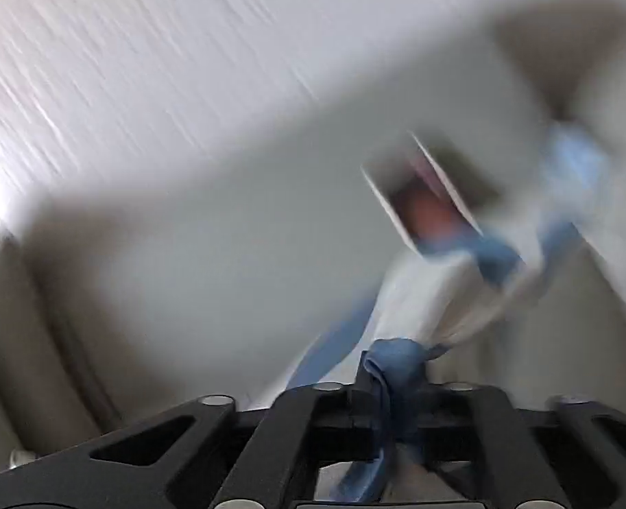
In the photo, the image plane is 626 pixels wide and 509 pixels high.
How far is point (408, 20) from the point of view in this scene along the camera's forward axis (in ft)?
1.793

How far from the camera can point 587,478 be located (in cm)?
6.4

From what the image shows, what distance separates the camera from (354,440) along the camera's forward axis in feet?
0.307

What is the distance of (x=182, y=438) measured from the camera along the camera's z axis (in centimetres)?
8.0
